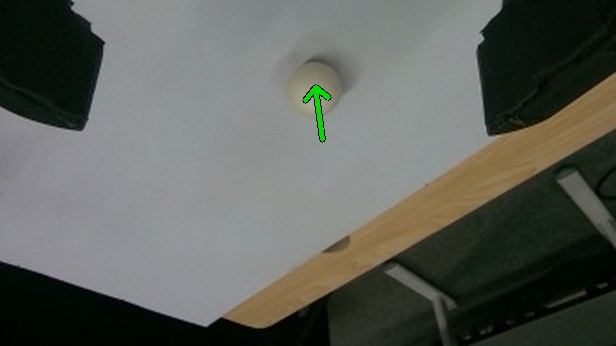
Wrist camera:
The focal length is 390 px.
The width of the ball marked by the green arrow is 42mm.
